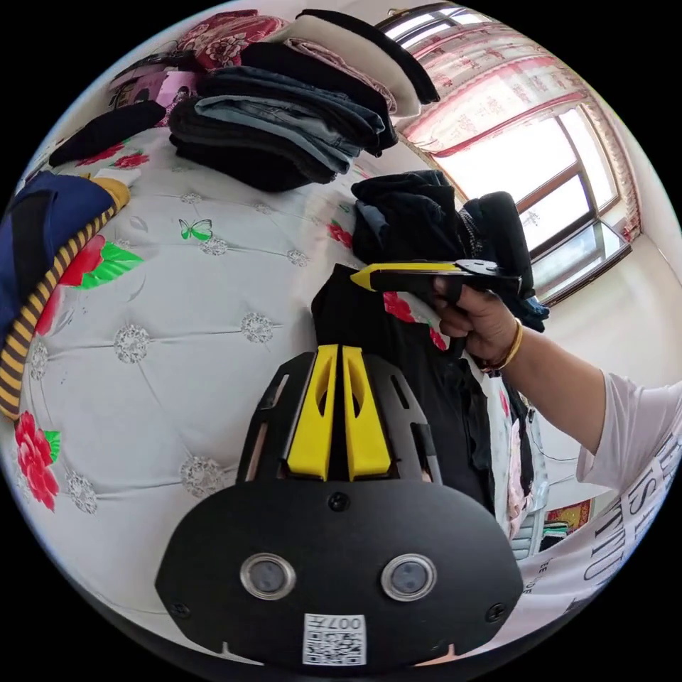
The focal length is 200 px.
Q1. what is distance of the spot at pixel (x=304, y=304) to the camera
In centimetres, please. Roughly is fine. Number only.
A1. 22

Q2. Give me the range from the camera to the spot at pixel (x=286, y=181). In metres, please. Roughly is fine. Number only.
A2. 0.27

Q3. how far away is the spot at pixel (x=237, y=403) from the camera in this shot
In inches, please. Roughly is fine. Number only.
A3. 5

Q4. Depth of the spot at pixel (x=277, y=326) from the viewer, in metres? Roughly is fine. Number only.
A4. 0.19

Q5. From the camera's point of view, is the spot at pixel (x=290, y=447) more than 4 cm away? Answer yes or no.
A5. yes

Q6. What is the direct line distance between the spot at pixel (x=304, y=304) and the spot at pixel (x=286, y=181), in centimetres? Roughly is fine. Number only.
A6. 25

